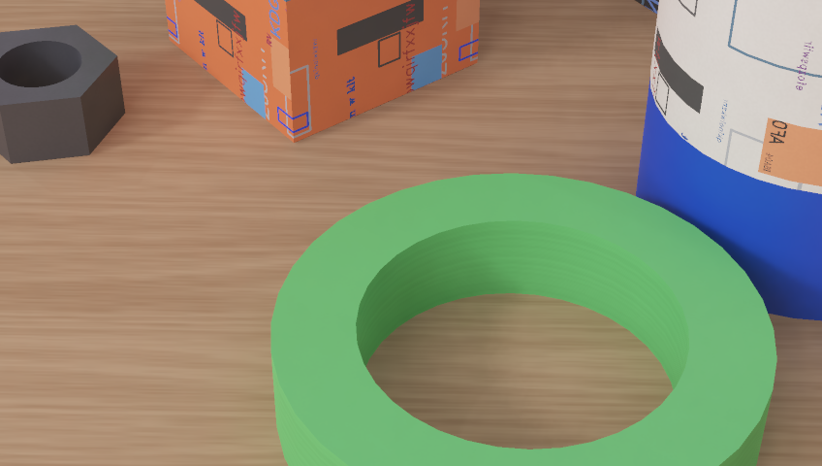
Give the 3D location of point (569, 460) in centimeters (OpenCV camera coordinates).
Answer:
(3.3, 4.7, 31.9)

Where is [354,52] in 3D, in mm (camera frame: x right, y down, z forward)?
(-16, -52, 441)

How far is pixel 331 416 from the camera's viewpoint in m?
0.328

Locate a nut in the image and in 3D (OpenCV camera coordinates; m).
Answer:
[61, 106], at (-0.097, -0.035, 0.428)

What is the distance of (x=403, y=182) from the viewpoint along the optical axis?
0.431 m

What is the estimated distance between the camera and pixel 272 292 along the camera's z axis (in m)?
0.395

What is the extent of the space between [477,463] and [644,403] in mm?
63

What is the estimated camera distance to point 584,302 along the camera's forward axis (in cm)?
39.0

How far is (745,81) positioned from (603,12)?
0.153 m

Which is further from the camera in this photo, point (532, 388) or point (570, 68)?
point (570, 68)

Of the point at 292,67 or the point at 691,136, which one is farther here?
the point at 292,67

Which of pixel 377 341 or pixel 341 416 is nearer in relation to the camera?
pixel 341 416

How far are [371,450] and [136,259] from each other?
4.44 inches

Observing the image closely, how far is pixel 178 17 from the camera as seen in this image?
47.4 centimetres

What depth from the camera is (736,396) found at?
1.094ft

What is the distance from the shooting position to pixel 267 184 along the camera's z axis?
0.430 m

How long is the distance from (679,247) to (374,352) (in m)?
0.079

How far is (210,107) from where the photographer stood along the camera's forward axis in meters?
0.459
